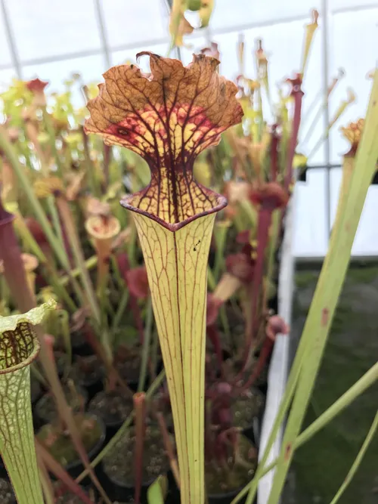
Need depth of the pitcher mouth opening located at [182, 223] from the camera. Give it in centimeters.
Roughly 43.5 cm.
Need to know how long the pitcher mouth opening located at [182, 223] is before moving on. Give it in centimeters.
I'd say 6.9 cm.
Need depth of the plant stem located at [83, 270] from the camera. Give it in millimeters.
Estimated at 710 mm.
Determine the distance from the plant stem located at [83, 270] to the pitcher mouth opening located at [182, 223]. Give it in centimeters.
About 29.8 cm apart.
